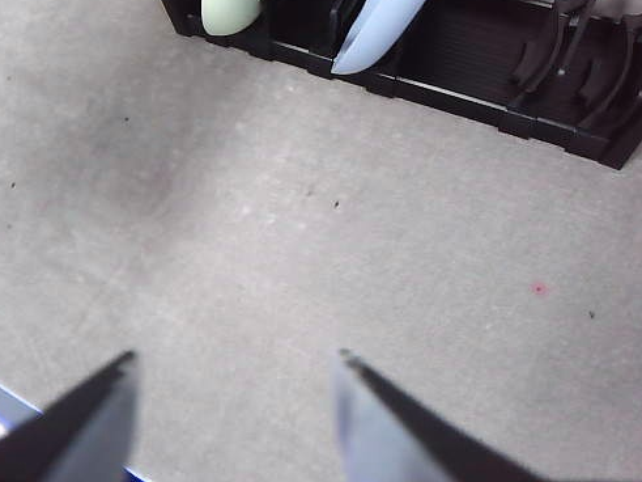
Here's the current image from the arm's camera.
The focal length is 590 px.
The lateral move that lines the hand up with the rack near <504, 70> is 20.9 centimeters right.
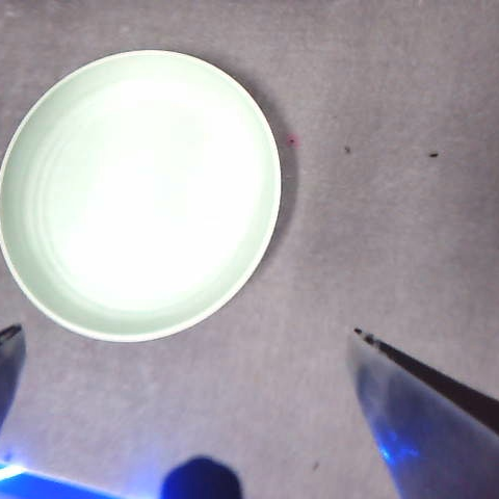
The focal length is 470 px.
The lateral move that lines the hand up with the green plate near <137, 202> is 4.1 centimeters left.
